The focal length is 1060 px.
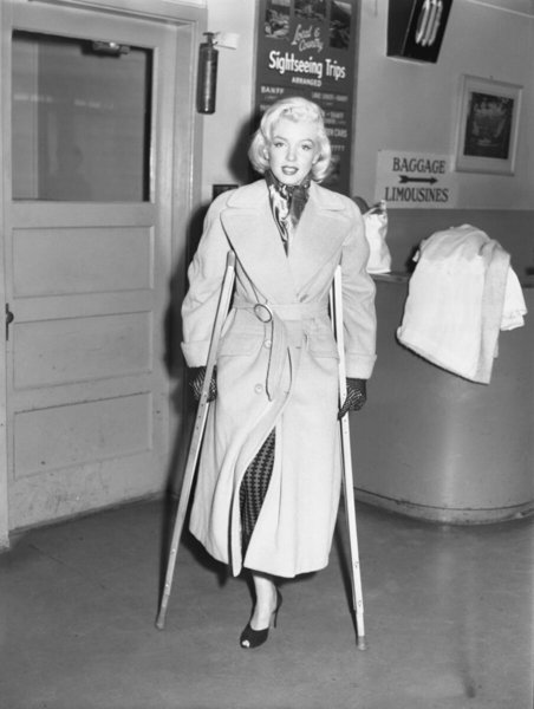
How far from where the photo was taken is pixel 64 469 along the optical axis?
5.09 meters

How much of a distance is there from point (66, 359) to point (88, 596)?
1.28m

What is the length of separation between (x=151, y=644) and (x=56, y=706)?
524mm

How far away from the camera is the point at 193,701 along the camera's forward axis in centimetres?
341

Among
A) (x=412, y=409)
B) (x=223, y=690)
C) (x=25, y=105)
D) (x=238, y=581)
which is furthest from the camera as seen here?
(x=25, y=105)

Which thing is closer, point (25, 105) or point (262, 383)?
point (262, 383)

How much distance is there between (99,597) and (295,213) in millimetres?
1735

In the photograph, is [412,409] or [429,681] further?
[412,409]

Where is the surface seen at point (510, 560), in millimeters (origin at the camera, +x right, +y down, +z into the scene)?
(1093, 923, 4750)

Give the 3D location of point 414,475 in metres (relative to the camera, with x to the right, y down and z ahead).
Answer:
(0.73, 0.60, 5.27)

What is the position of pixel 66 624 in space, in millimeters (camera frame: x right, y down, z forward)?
(-747, 1007, 3957)

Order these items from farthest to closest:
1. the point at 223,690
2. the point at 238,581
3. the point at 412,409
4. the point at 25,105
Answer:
1. the point at 25,105
2. the point at 412,409
3. the point at 238,581
4. the point at 223,690

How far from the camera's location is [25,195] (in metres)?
6.89

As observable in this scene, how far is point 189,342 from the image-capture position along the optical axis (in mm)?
3756

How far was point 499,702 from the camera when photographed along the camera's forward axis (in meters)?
3.45

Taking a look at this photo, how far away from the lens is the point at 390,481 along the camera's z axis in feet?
17.6

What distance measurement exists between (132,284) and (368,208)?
1357 mm

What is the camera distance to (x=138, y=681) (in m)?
3.53

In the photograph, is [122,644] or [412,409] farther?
[412,409]

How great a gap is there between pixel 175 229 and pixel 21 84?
2.13 meters

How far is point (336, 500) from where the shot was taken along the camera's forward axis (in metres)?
3.75

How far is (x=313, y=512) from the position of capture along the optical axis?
3.66 m

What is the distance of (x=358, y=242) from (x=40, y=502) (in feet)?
7.08
